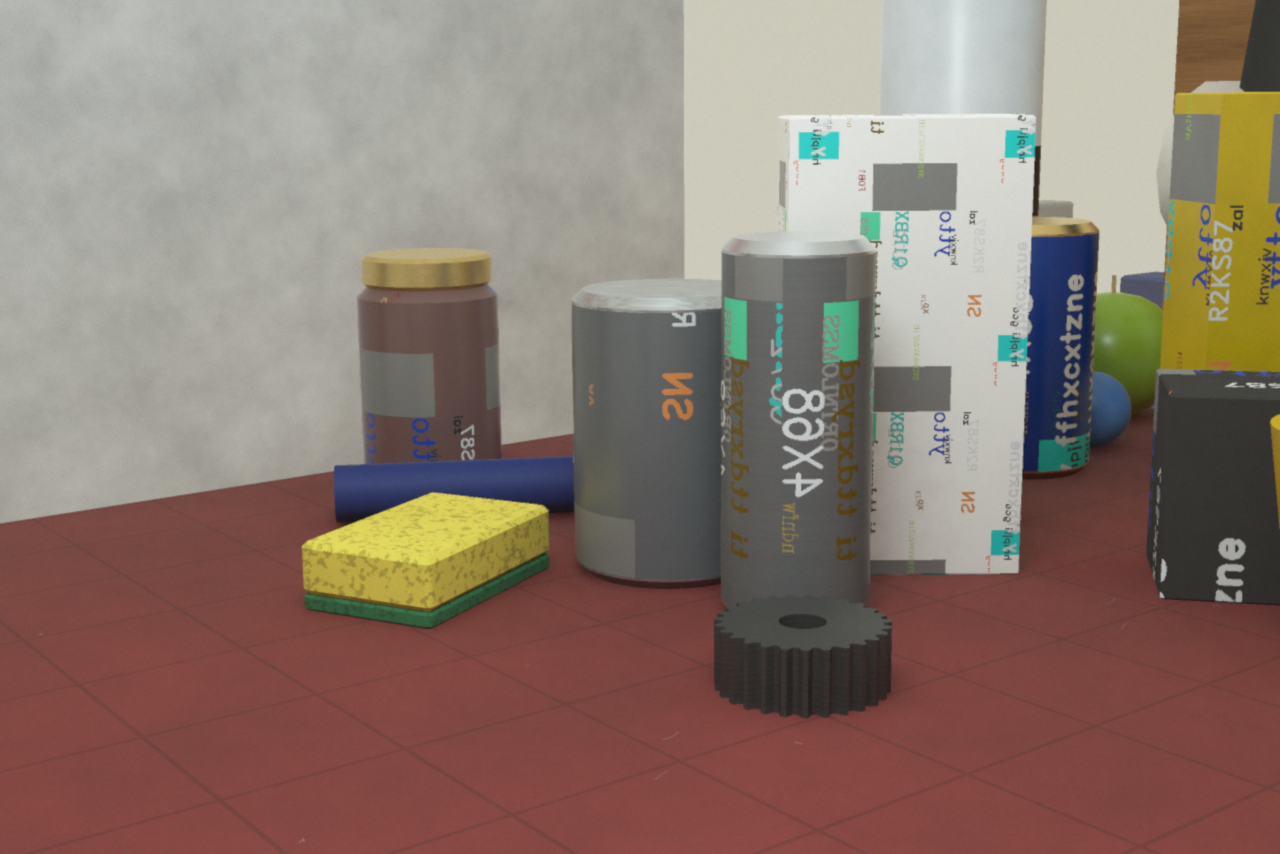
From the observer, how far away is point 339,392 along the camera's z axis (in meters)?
1.136

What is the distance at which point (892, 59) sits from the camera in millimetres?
868

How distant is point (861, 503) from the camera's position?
1.837 feet

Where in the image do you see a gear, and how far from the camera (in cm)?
(802, 656), 47.8 cm

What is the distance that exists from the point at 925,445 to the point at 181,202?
61.1 cm

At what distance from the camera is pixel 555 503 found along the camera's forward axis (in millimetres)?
712

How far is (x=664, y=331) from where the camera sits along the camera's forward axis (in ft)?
1.925

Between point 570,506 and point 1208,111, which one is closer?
point 1208,111

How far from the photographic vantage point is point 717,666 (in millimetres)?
503

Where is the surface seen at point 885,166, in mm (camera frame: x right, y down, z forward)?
(90, -95, 594)

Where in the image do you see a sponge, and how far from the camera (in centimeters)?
[425,559], 56.2 centimeters

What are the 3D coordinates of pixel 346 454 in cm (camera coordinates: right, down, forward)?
(-20.8, 1.9, 114.7)

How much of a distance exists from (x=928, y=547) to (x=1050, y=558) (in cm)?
5.9

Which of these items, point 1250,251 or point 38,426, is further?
point 38,426

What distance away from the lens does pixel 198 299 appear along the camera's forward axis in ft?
3.487

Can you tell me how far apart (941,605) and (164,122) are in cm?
65.8

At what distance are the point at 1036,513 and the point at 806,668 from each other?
272 millimetres

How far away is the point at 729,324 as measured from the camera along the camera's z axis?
0.553 m
